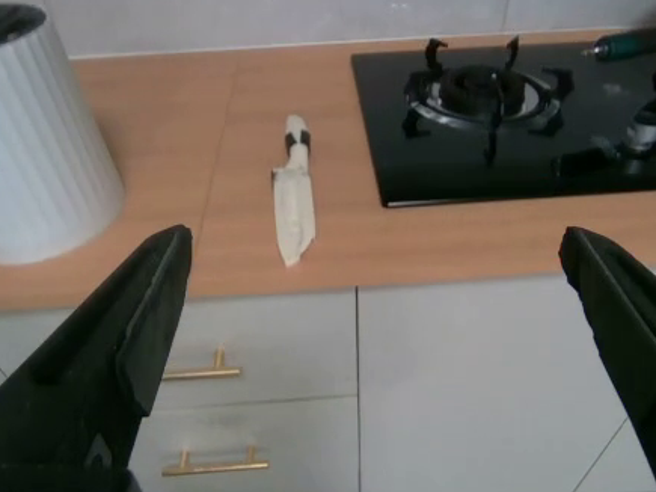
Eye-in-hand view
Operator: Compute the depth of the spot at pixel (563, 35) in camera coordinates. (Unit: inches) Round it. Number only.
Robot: 31
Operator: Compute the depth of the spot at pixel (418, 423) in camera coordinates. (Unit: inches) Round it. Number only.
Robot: 27
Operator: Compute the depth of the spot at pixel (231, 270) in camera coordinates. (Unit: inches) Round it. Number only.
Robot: 18
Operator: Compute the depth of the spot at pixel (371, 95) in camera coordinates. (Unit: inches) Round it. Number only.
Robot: 26
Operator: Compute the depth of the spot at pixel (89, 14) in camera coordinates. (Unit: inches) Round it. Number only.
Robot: 32
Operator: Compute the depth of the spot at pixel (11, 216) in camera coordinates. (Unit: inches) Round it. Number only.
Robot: 18
